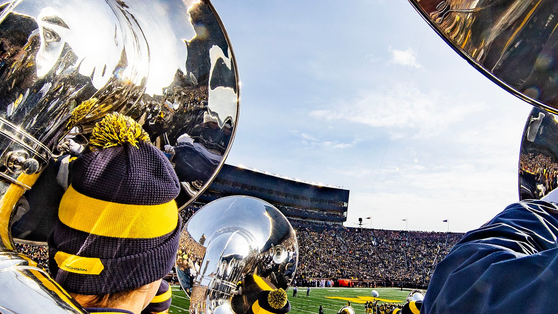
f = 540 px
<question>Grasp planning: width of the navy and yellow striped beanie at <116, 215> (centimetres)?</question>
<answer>Best guess: 21.0 cm.</answer>
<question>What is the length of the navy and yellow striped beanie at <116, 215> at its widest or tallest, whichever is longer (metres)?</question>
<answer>I'd guess 0.300 m.</answer>
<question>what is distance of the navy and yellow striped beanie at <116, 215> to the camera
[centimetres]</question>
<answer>Maybe 92.9 cm.</answer>
